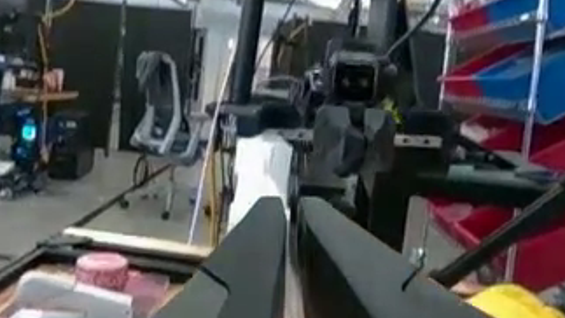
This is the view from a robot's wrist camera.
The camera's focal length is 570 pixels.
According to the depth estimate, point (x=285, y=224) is 9.4 cm from the camera.
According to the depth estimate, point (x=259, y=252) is 8.1 cm from the camera.
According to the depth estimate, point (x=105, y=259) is 66.2 cm from the camera.
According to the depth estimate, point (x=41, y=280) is 57.3 cm from the camera.
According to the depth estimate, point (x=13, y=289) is 65.3 cm from the camera.
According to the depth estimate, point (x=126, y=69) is 498.9 cm from the camera.
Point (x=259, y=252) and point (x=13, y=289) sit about 66.8 cm from each other.
